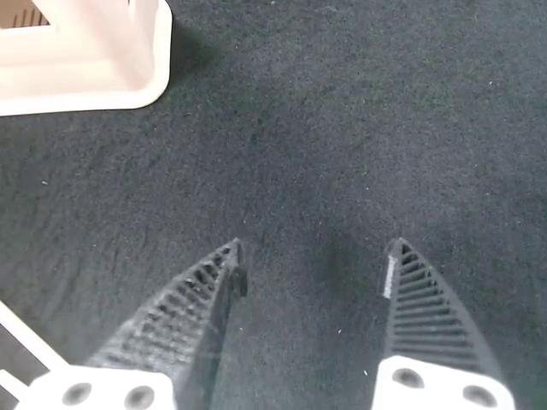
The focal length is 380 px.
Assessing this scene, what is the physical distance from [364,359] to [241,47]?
160mm

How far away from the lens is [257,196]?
177 millimetres

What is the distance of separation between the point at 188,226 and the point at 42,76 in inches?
3.64

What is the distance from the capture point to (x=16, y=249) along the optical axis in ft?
0.57

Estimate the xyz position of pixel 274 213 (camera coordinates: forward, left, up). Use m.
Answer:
(0.174, 0.004, -0.004)

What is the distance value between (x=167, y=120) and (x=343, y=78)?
90 millimetres

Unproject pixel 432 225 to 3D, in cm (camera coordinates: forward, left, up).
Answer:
(17.0, -6.6, -0.9)

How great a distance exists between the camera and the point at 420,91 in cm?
18.9

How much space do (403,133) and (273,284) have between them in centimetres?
9.3

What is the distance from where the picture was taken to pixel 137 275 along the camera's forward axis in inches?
6.66

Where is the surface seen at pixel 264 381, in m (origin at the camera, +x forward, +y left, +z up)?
(0.155, 0.007, -0.071)

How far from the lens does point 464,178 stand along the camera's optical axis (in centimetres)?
17.6

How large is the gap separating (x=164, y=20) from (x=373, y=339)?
0.19m

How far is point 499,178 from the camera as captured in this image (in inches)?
6.89

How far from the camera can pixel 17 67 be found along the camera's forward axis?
16.3 cm

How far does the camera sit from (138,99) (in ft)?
0.62

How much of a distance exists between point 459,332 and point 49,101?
200mm

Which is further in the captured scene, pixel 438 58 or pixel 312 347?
pixel 438 58

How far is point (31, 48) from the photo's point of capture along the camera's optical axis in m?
0.15
